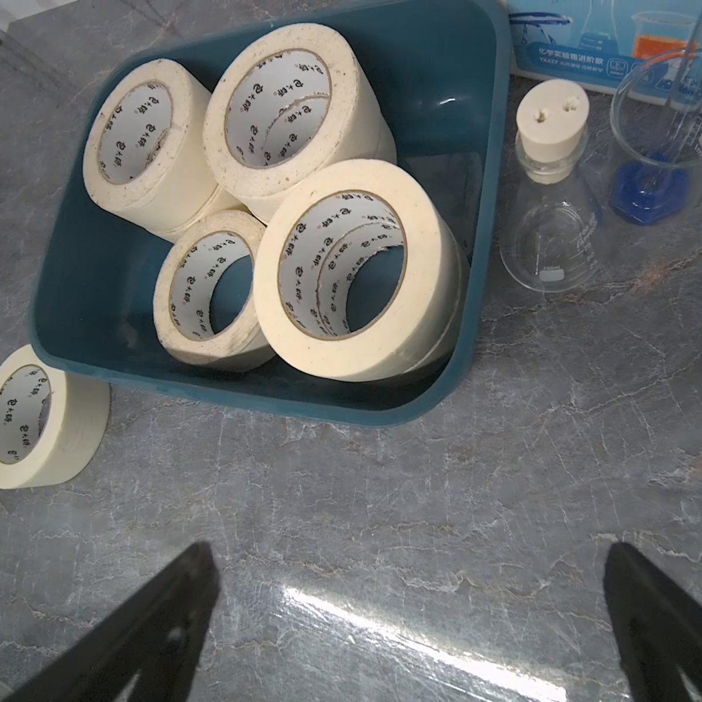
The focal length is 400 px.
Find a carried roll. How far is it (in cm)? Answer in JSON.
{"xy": [294, 115], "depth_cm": 30.7}
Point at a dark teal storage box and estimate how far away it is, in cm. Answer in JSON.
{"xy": [430, 47], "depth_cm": 26.7}
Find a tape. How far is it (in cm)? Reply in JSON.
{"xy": [224, 237], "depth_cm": 31.4}
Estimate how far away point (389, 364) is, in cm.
20.7
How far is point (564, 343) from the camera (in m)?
0.243
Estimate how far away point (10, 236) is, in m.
0.487
